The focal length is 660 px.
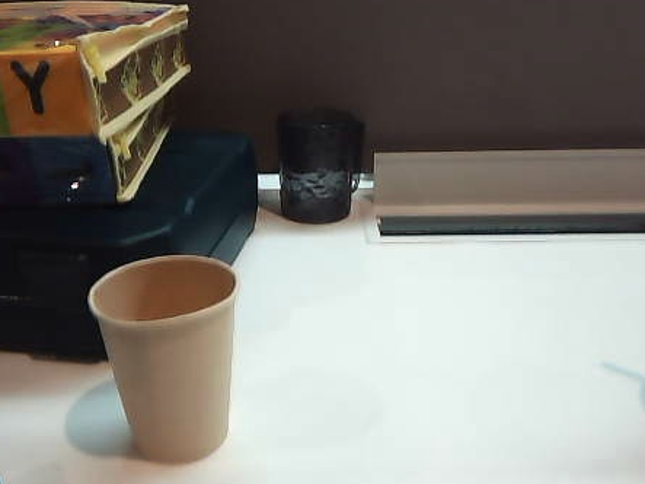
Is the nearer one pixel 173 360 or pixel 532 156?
pixel 173 360

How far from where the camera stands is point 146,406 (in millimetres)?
331

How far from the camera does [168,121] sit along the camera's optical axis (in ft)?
2.13

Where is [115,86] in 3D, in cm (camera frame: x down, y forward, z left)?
(-10.4, 44.5, 13.9)

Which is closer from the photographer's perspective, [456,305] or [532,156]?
[456,305]

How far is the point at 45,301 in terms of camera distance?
42.2 cm

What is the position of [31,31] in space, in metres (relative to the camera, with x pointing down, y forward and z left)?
(-0.149, 0.474, 0.207)

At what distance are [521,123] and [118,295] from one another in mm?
506

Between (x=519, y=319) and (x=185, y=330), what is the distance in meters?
0.28

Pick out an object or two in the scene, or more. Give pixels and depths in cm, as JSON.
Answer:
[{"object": "dark mug", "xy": [319, 164], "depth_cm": 64.6}, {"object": "beige cup", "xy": [168, 356], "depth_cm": 31.5}]

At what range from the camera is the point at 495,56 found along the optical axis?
0.68 metres

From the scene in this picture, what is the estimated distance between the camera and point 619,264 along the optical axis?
1.889 ft

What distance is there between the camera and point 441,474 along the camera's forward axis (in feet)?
1.13

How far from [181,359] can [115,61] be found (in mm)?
215

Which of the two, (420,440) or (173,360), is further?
(420,440)

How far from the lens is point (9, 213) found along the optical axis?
43.9cm

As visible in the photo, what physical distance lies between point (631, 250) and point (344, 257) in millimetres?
257

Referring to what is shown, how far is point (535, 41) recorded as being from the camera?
2.219ft
